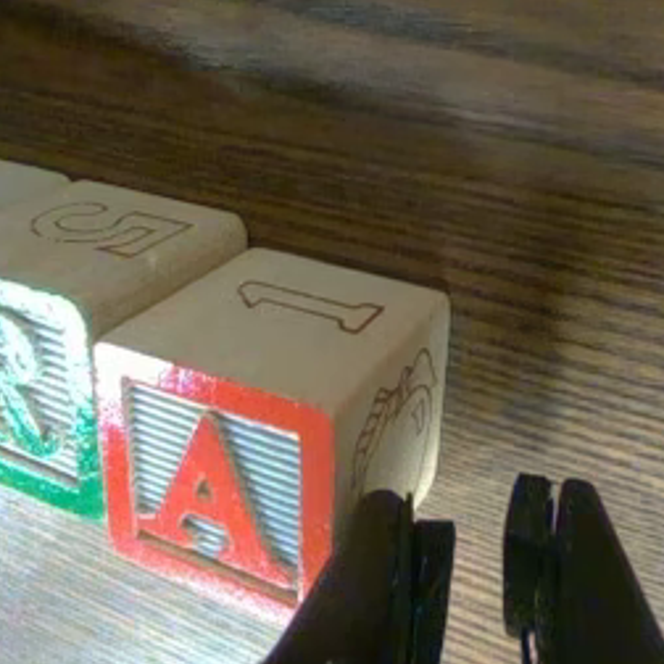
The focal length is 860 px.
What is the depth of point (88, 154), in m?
0.125
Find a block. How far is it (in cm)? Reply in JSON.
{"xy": [275, 375], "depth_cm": 8.7}
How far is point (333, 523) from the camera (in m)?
0.087
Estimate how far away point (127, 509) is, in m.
0.098
